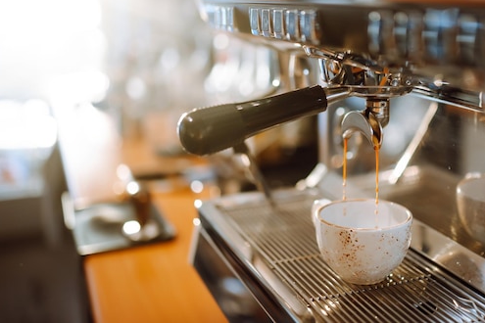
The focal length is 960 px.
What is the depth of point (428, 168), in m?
0.94
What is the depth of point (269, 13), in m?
0.78
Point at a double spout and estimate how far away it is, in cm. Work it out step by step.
Location: (367, 121)
Endpoints: (343, 136), (389, 109)
Size in the image = √((389 − 343)² + (136 − 109)²) = 53 px
Physical size ≈ 4.6 cm
Distance from the camera = focal length × physical size / size in the image = 960 × 4.6 / 53 = 83.3 cm
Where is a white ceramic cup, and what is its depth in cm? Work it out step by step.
Location: (363, 237)
Endpoints: (315, 229), (409, 246)
Size in the image = √((409 − 315)² + (246 − 229)²) = 96 px
Physical size ≈ 8.0 cm
Distance from the camera = focal length × physical size / size in the image = 960 × 8.0 / 96 = 80.0 cm
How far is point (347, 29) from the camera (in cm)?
67.0
